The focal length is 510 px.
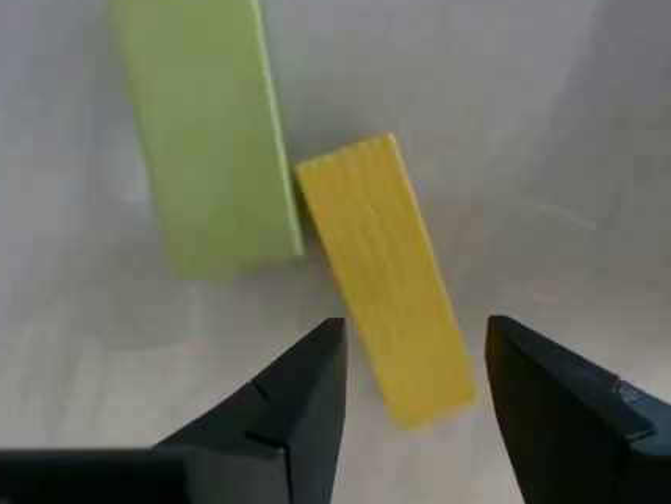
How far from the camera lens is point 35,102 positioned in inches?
4.71

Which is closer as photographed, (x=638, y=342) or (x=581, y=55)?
(x=581, y=55)

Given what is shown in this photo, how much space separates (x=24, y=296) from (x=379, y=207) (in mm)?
88

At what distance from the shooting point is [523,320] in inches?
5.71

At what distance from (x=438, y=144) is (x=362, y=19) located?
0.118 ft

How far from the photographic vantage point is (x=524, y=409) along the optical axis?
0.281 ft

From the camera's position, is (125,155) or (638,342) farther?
(638,342)

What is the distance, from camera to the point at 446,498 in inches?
6.04

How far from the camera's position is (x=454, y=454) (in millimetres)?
151

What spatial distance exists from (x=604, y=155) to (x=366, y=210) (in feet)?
0.252

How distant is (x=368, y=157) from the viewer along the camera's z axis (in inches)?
4.25

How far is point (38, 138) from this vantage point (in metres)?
0.121

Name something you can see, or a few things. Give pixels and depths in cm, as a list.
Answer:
- light green bar (204, 129): 10.9 cm
- yellow bar (387, 277): 11.2 cm

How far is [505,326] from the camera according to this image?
0.323 feet

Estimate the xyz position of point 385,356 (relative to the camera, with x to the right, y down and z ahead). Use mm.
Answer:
(12, 23, 115)

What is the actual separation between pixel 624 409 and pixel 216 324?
3.87 inches

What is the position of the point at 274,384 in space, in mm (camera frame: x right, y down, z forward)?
(-9, 19, 75)

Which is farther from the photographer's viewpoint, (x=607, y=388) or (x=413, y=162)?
(x=413, y=162)
